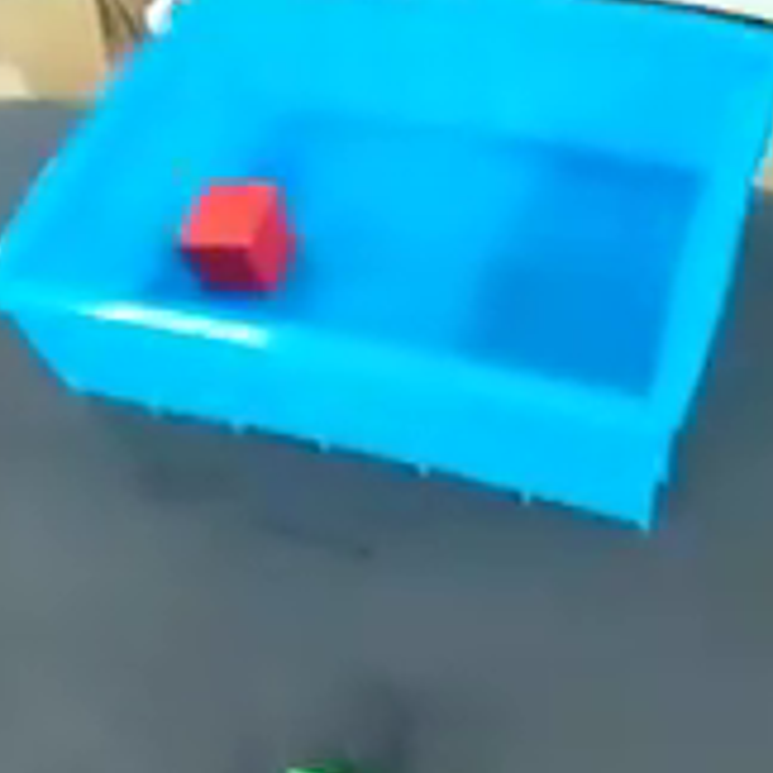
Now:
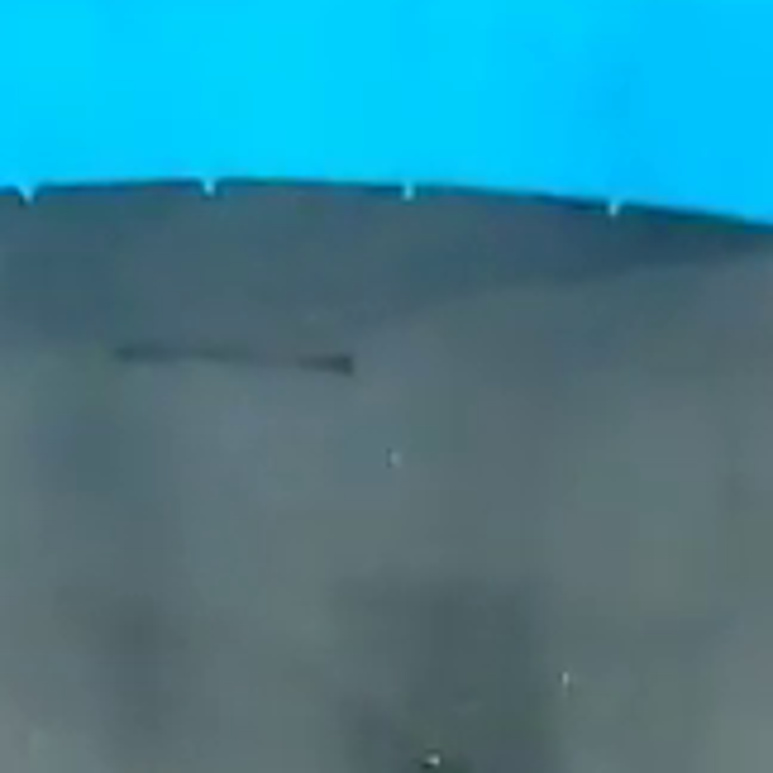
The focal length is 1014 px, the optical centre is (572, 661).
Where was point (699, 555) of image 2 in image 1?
[517, 688]
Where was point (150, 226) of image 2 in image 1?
[293, 462]
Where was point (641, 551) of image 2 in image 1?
[488, 679]
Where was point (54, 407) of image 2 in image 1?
[225, 545]
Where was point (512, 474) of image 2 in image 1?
[434, 629]
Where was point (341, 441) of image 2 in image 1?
[357, 595]
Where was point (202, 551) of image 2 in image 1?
[278, 633]
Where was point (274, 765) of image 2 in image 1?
[282, 742]
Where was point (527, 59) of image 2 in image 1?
[459, 421]
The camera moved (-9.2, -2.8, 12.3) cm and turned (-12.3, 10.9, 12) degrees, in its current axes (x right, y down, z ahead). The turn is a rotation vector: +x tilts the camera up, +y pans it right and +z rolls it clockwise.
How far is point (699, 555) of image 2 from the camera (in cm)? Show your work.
In image 1: (517, 688)
Lens distortion: small
With the camera's turn undone = (517, 688) rotated by (12.3, -10.9, -12) degrees = (301, 499)
Shift in x = 301 - 699 = -398 px
Pixels from centre = 301 - 572 = -271 px
Depth = (focal length * move right - pixels from centre * move ahead) / shift = (1014 * (-9.2) - (-271) * 12.3) / (-398) = (-9328.8 - (-3333.3)) / (-398) = -5995.5 / (-398) = 15.1 cm
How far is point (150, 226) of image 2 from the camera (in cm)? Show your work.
In image 1: (293, 462)
Lens distortion: too large to triangulate
Estimated depth ≈ 14.5 cm
